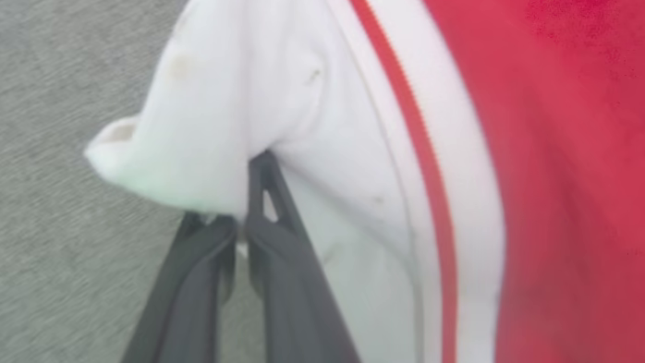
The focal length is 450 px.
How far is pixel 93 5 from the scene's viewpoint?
161mm

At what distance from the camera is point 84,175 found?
15.1 cm

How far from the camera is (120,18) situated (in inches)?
6.36

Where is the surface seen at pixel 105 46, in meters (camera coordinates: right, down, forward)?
(-0.082, -0.051, 0.159)

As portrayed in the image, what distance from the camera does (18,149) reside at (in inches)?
5.82

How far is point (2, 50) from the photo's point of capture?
0.499 ft

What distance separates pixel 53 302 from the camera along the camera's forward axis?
143 millimetres

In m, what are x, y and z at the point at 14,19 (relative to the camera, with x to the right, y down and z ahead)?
(-0.119, -0.062, 0.155)

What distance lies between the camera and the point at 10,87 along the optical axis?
150 mm

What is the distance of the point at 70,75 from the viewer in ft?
0.508

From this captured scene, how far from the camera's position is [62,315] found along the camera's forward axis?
0.143m

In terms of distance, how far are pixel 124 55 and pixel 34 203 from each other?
0.062 meters

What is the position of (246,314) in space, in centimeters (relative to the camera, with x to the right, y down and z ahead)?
(-2.4, 4.0, 14.1)
